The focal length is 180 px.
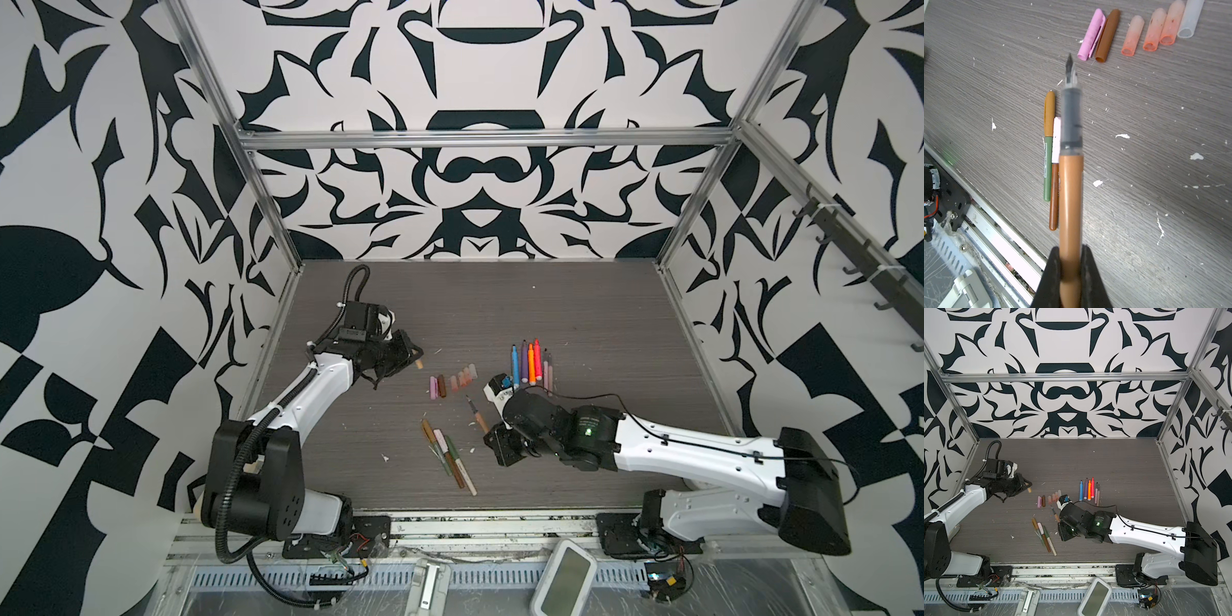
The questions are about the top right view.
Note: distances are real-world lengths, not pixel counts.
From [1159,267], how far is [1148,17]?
0.857ft

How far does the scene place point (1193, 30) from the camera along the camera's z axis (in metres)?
0.185

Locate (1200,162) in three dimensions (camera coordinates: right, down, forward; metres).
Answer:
(0.122, 0.008, 0.181)

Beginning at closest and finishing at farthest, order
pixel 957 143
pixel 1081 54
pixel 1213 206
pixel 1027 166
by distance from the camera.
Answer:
pixel 1213 206 < pixel 1081 54 < pixel 1027 166 < pixel 957 143

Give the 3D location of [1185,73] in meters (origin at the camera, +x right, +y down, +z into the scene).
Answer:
(0.114, -0.080, 0.192)

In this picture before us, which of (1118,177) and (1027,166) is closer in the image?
(1118,177)

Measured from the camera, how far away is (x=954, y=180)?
303 millimetres

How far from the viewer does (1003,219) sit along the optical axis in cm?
26.1

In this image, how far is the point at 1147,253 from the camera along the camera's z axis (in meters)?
0.191

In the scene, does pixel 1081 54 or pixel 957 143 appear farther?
pixel 957 143

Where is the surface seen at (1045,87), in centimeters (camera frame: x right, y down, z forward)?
(-4.8, -9.0, 25.4)

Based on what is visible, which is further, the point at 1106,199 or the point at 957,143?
the point at 957,143

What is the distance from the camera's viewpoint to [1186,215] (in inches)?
7.14

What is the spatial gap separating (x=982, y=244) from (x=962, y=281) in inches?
1.89

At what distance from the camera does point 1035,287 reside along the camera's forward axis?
231 millimetres

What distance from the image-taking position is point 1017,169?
0.852 ft

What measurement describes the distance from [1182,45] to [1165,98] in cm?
5.6

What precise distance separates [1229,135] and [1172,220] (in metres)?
0.094

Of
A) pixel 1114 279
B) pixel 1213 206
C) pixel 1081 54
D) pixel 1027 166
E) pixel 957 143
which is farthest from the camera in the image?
pixel 957 143

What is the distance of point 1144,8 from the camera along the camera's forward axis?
21.3 cm

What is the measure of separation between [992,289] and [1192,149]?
1.022 ft

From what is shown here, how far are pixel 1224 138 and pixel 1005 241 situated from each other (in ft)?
0.961

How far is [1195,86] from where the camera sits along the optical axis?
188mm
